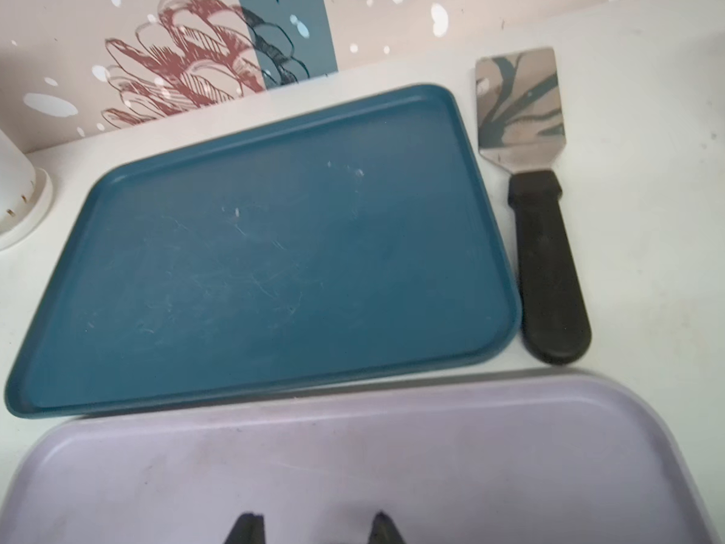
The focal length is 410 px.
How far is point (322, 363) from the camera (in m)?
0.27
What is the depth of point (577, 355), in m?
0.22
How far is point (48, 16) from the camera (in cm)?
44.7
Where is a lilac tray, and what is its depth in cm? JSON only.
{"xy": [530, 482], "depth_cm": 20.1}
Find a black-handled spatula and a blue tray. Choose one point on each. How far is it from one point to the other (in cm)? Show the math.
Black-handled spatula: at (518, 87), depth ~ 34.7 cm
Blue tray: at (291, 254), depth ~ 32.2 cm
Difference across the image ~ 23.3 cm
Depth difference = 34.7 - 32.2 = 2.5 cm
Distance = sqrt(difference across the image**2 + depth difference**2) = sqrt(23.3**2 + 2.5**2) = 23.4 cm
